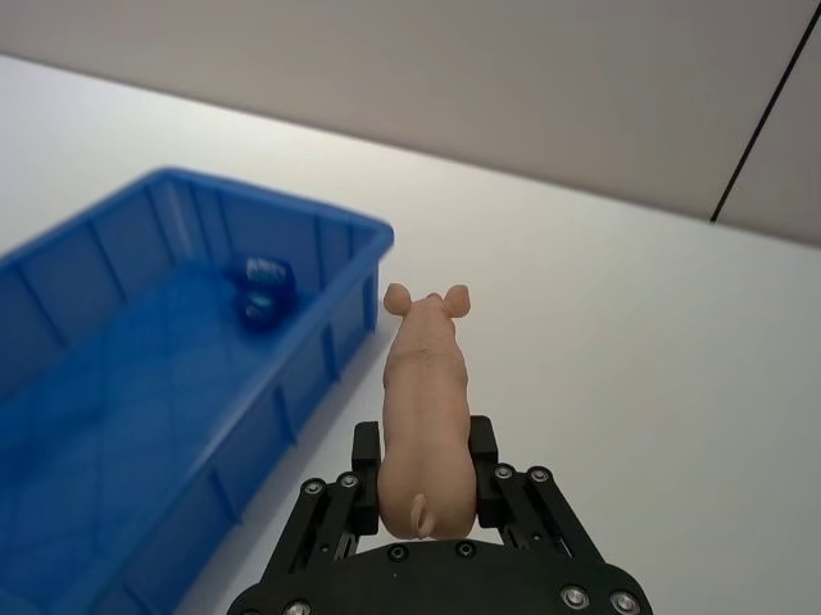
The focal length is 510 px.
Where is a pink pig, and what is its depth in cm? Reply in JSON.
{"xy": [426, 487], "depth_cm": 14.0}
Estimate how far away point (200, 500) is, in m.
0.195
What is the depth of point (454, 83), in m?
0.488
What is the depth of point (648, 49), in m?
0.403
